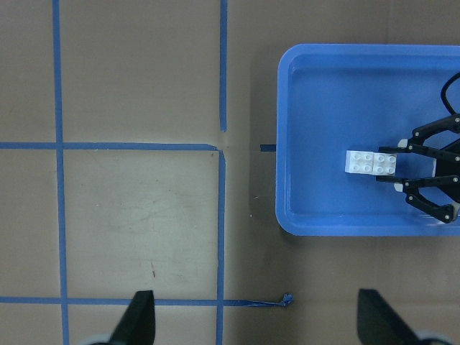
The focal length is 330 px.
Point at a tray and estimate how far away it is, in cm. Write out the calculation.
Pixel: (360, 97)
Endpoints: (368, 44), (368, 235)
Size in the image = 235 - 44 = 191 px
True size ≈ 26.4 cm
Distance from the camera = focal length · true size / size in the image = 330 · 26.4 / 191 = 45.6 cm
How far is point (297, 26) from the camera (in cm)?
48.0
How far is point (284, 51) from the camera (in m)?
0.48
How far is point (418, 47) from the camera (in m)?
0.45
